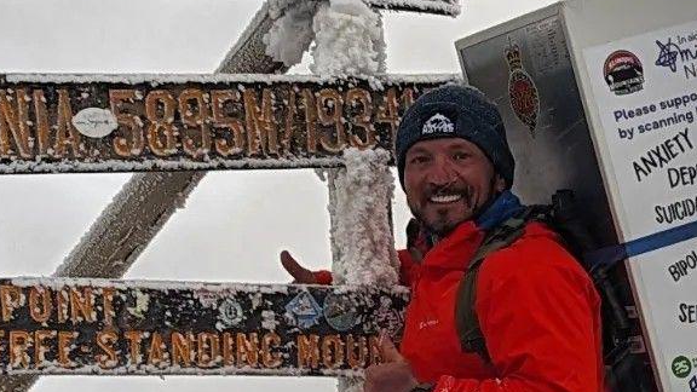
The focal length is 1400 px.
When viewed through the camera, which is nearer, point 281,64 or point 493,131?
point 493,131

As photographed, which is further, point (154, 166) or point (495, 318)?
point (154, 166)

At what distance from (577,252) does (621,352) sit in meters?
0.30

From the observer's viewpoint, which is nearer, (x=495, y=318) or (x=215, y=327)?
(x=495, y=318)

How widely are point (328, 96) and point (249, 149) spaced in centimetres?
36

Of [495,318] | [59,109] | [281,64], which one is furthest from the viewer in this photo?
[281,64]

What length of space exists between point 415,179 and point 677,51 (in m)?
0.80

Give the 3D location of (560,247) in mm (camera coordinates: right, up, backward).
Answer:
(551, -137, -3737)

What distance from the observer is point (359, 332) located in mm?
4767

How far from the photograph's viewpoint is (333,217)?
4866mm

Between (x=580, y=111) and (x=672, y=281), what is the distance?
54 cm

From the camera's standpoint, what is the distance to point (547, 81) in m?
4.13

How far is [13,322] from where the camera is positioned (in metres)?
4.21

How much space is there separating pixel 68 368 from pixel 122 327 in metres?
0.22

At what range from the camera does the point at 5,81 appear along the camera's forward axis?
14.0 feet

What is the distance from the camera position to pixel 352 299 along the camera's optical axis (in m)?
4.77

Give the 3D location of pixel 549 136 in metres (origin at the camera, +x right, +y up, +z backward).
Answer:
(0.58, 0.17, -4.19)

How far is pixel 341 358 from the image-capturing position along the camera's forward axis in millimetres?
4720

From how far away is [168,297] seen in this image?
4.47m

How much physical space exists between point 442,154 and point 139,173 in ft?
4.51

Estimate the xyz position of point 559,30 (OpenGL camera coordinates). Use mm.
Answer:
(579, 454, -3995)

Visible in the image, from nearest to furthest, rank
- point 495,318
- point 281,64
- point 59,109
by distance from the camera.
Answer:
point 495,318
point 59,109
point 281,64

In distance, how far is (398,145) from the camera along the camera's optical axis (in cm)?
407
